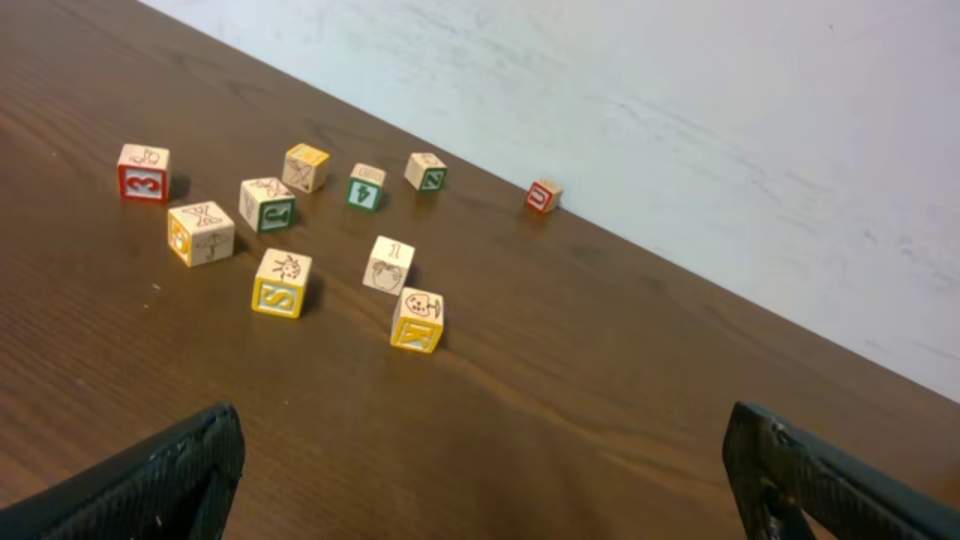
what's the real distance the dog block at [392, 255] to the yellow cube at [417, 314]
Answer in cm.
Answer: 6.1 cm
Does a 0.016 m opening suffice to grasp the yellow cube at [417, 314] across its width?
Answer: No
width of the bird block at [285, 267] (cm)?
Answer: 3.0 cm
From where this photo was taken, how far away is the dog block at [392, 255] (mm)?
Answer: 365 mm
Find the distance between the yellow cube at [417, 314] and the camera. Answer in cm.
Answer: 32.5 cm
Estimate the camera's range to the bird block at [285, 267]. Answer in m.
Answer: 0.312 m
